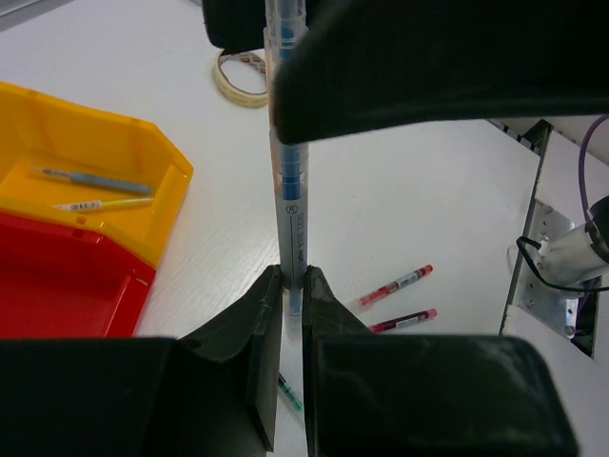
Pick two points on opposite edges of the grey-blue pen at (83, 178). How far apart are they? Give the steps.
Real span ≈ 11.5 cm
Edges: (31, 169), (150, 190)
Span in pixels = √((150 - 31)² + (190 - 169)²) = 121 px
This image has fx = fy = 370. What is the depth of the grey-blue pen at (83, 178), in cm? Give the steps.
Distance from the camera = focal length · real span / span in pixels = 370 · 11.5 / 121 = 35.2 cm
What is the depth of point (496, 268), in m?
0.495
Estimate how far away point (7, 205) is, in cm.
27.0
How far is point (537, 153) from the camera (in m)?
0.667
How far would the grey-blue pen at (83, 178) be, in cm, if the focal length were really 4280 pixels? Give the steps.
Distance from the camera = focal length · real span / span in pixels = 4280 · 11.5 / 121 = 406.8 cm
